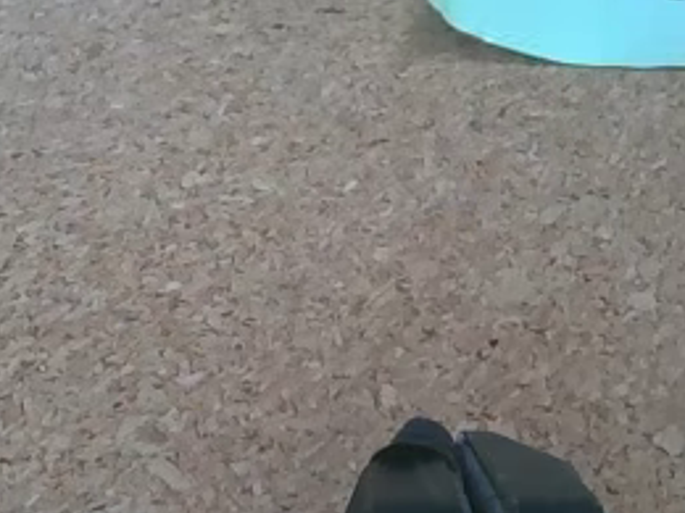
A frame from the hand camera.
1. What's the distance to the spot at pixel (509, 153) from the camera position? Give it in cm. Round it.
15
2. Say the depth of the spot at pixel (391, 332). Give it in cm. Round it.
12
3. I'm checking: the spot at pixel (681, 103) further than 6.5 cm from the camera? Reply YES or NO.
YES
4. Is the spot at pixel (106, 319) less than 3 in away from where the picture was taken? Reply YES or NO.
NO
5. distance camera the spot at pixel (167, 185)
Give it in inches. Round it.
6
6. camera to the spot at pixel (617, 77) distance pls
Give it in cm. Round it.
17
